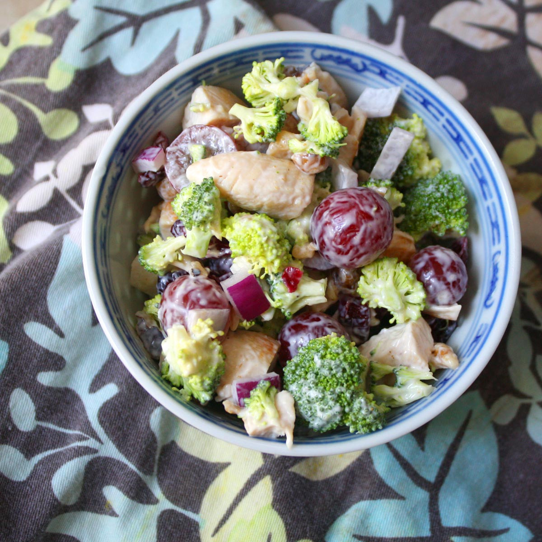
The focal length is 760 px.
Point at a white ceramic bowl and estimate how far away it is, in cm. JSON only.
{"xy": [352, 74], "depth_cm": 22.7}
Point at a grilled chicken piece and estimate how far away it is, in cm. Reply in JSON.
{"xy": [257, 182], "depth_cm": 20.5}
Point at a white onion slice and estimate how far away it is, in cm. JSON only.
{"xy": [392, 154], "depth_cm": 22.3}
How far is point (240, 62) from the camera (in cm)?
22.4
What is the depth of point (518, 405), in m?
0.278
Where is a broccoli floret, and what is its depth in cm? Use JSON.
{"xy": [333, 386], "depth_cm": 20.2}
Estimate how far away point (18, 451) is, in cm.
25.0
